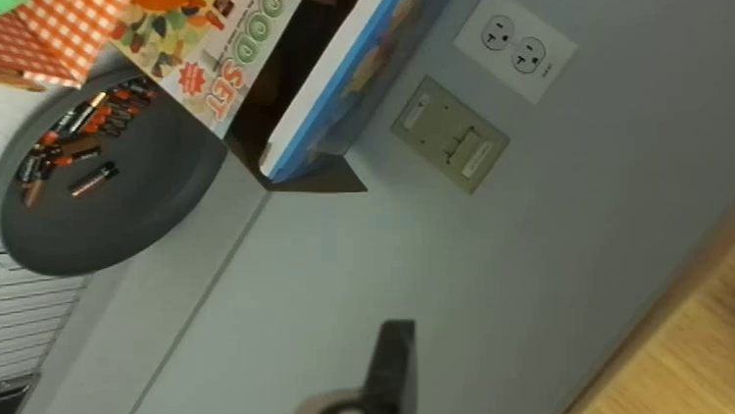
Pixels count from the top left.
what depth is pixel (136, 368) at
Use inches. 36.9 in
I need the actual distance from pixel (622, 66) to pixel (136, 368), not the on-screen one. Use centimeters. 68.3 cm
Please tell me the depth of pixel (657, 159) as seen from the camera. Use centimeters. 66.9 cm
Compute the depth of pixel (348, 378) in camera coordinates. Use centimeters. 81.7 cm
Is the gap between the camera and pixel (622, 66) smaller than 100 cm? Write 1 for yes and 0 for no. 1
